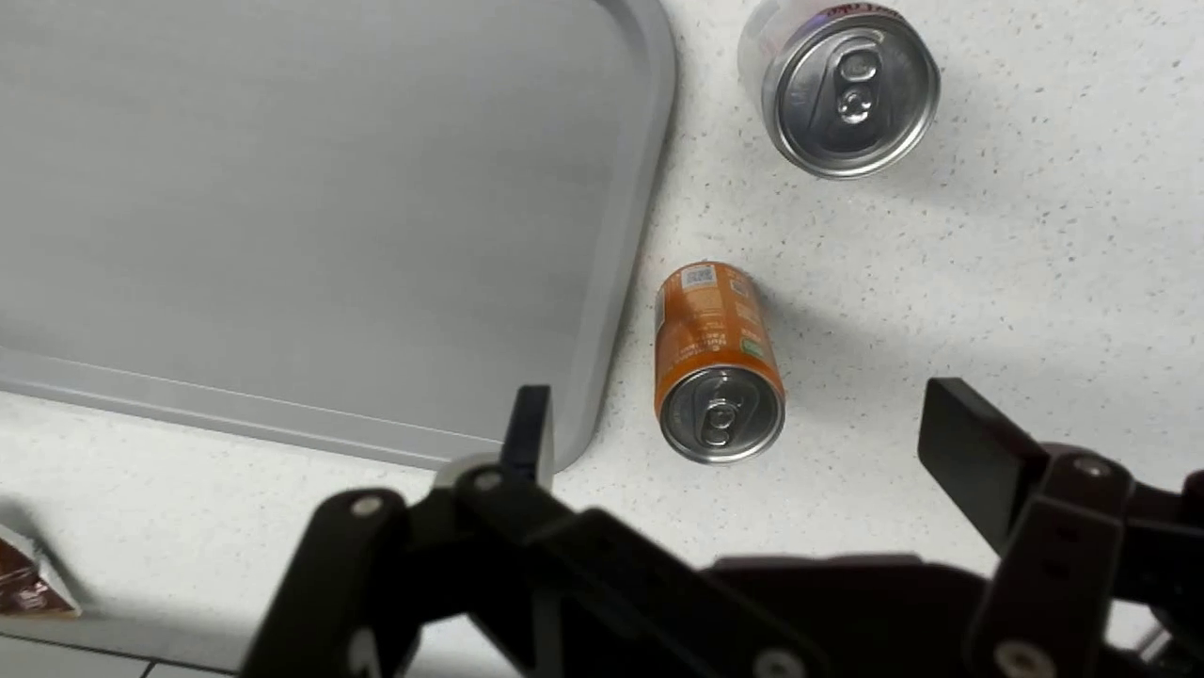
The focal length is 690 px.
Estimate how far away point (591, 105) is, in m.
0.331
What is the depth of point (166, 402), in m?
0.424
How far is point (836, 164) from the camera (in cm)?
24.0
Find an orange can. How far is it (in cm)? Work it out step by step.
Position in the image: (720, 394)
Endpoints: (656, 378), (770, 346)
Size in the image = √((770 − 656)² + (378 − 346)²) = 118 px
Physical size ≈ 5.2 cm
Distance = focal length × physical size ÷ size in the image = 690 × 5.2 ÷ 118 = 30.4 cm
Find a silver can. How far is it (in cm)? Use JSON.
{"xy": [838, 67], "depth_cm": 22.2}
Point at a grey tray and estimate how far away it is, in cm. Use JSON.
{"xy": [327, 185], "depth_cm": 35.7}
